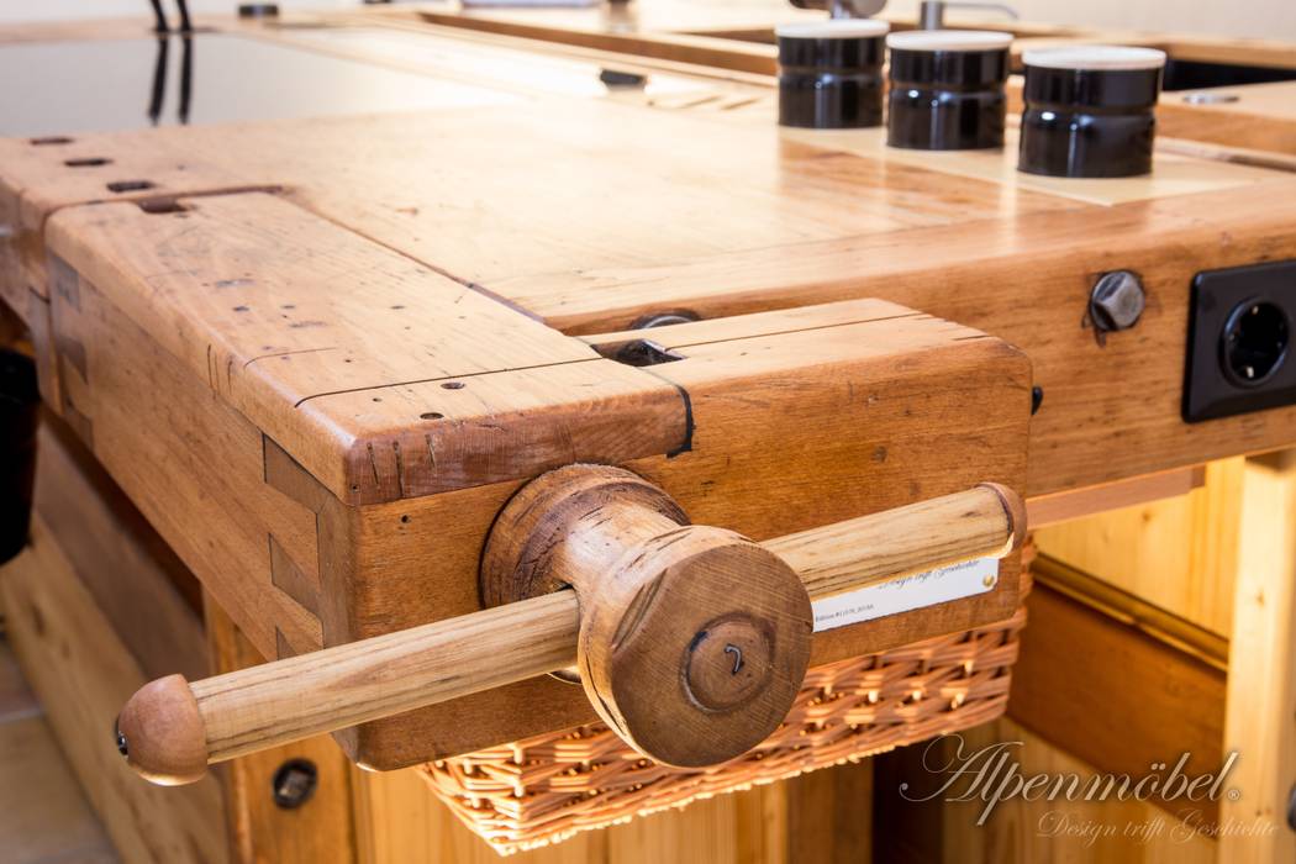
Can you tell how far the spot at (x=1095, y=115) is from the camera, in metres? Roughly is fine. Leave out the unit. 1.46
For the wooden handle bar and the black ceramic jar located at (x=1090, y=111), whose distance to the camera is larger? black ceramic jar
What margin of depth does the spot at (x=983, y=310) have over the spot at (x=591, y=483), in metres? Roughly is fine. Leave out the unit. 0.27
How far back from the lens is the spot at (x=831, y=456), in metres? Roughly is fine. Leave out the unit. 1.07
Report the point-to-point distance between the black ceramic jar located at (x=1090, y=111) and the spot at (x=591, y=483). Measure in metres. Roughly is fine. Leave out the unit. 0.62
